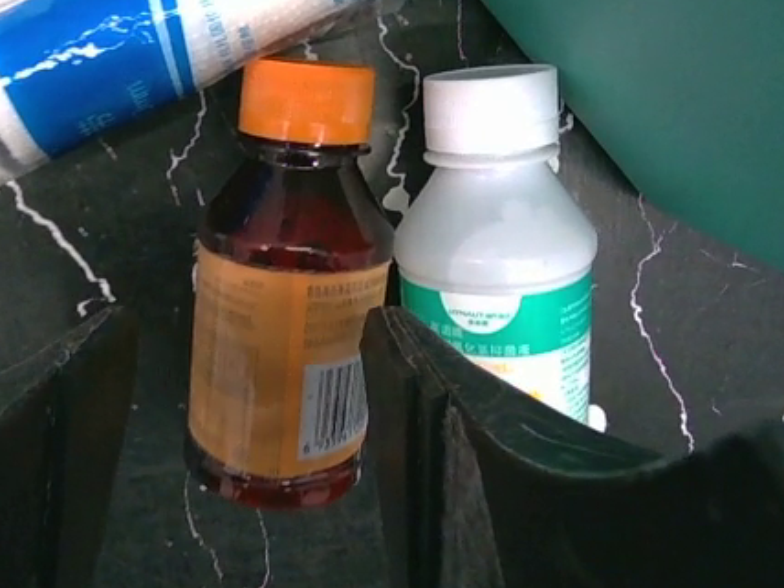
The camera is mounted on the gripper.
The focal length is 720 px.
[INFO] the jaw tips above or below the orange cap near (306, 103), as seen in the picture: below
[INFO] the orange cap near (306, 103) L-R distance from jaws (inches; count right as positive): +0.5
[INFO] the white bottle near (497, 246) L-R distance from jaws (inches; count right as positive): +2.0
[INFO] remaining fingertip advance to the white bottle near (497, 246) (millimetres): 11
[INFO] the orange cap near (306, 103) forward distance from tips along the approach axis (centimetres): 3.2
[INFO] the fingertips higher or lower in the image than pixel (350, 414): higher
